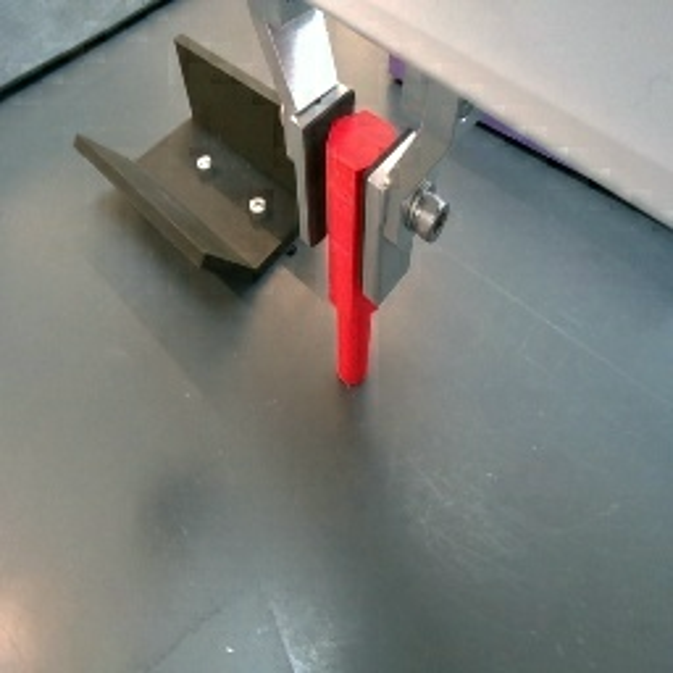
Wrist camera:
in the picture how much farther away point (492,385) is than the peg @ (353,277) by 1.9 inches
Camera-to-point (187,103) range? The depth is 12.5 inches.
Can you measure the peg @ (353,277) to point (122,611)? It comes to 5.2 inches.
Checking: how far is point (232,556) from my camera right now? About 6.6 inches from the camera.
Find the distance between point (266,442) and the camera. Estimated at 7.5 inches.
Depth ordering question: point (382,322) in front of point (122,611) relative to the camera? no
